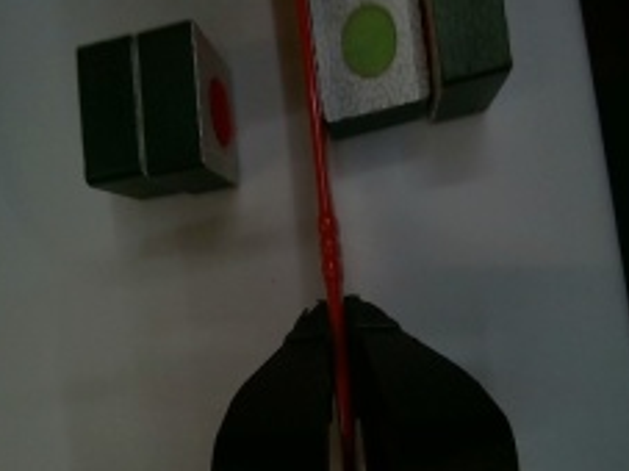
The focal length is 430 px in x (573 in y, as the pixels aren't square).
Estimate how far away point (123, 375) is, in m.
0.180
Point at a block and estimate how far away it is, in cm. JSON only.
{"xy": [369, 37], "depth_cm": 13.1}
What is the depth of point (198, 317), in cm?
17.4
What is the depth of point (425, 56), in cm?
12.9
